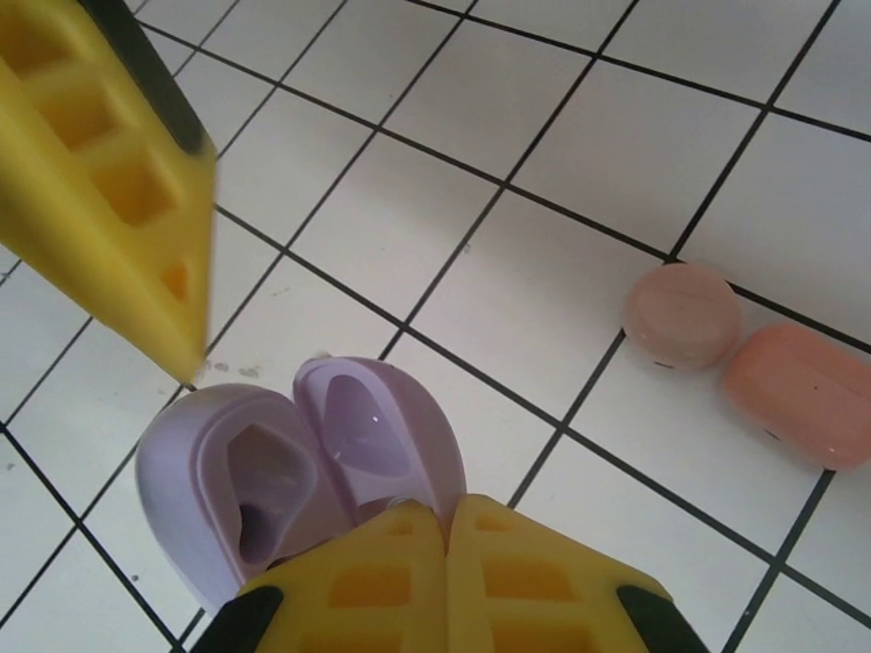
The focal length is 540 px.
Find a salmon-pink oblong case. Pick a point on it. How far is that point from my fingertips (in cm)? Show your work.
Where the fingertips would meet: pixel (447, 530), depth ~ 9.3 cm
Salmon-pink oblong case: pixel (794, 381), depth ~ 21.5 cm
Ahead = object depth - fingertip depth = 21.5 - 9.3 = 12.2 cm
Right of the fingertips ~ 14.3 cm
Down from the fingertips ~ -1.4 cm
Total distance = sqrt(ahead**2 + right**2 + down**2) = sqrt(12.2**2 + 14.3**2 + (-1.4)**2) = 18.8 cm
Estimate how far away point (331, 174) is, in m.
0.35
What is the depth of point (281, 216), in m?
0.35
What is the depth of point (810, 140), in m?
0.27
